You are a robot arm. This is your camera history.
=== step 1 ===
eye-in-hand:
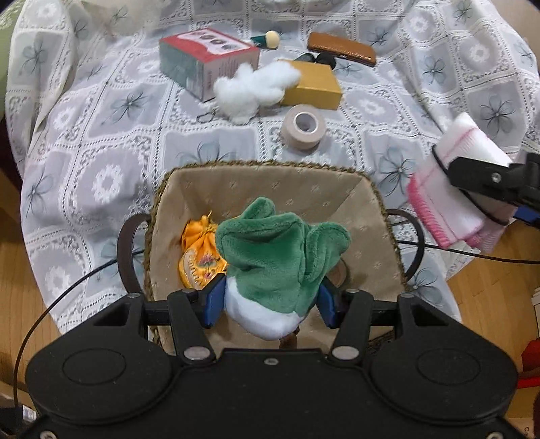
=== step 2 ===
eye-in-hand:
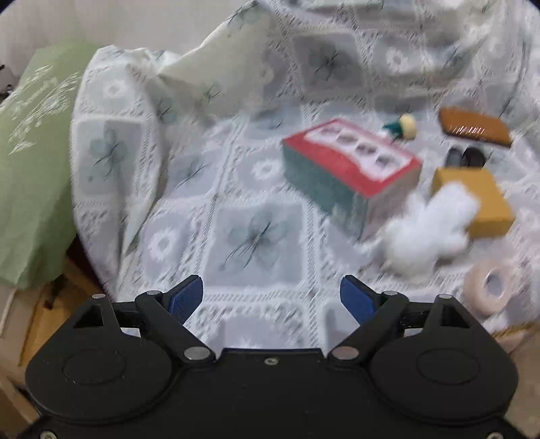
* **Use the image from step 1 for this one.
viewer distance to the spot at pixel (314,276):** 11 cm
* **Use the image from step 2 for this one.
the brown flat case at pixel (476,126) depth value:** 31 cm
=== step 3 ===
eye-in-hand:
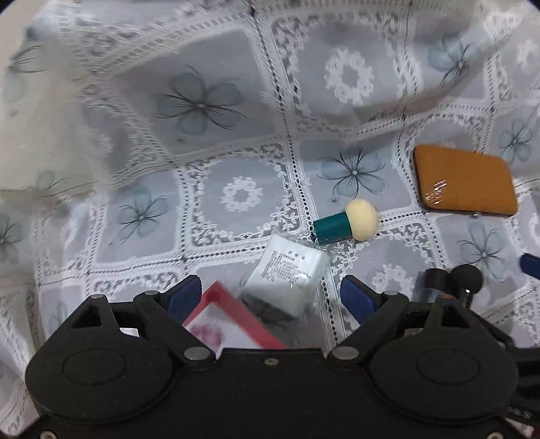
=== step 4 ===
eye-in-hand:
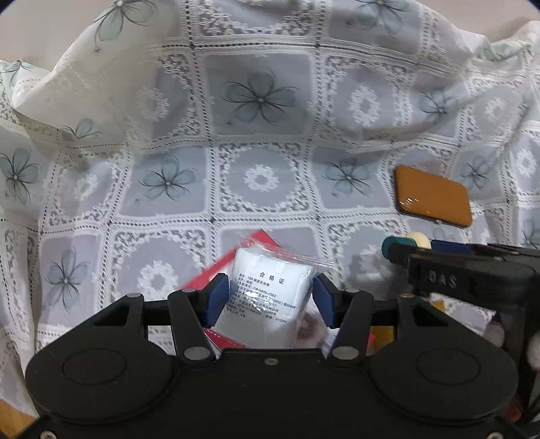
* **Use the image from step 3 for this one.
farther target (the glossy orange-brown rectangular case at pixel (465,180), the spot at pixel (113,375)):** the glossy orange-brown rectangular case at pixel (465,180)
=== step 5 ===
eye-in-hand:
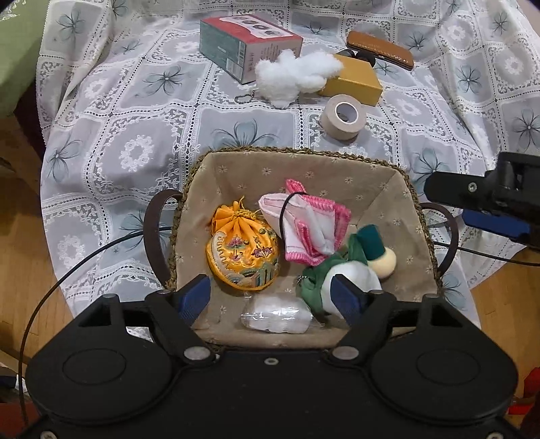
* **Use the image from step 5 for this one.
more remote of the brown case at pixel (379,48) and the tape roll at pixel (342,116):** the brown case
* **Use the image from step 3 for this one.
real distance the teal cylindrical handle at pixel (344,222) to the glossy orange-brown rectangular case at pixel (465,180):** 16 cm
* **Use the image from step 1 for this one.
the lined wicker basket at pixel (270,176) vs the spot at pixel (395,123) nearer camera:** the lined wicker basket at pixel (270,176)
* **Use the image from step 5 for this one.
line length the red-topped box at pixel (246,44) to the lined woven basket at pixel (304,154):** 15 cm
